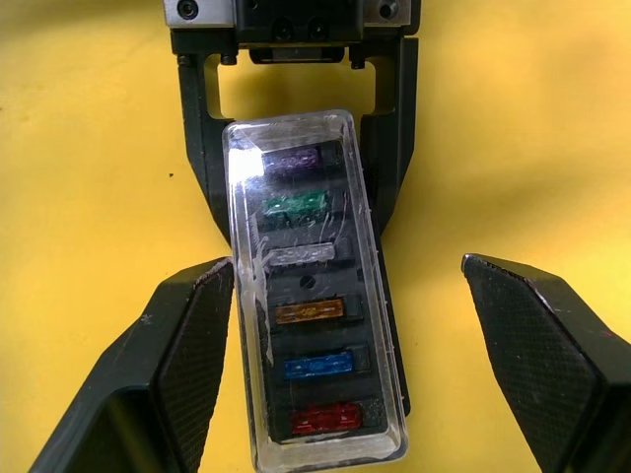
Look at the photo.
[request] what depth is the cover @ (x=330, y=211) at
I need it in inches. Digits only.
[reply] 4.7
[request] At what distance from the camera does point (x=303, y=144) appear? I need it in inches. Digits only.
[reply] 4.8
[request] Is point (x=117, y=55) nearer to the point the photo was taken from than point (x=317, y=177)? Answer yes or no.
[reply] no
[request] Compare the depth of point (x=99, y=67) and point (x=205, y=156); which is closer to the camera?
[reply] point (x=205, y=156)
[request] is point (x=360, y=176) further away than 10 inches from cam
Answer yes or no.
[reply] no
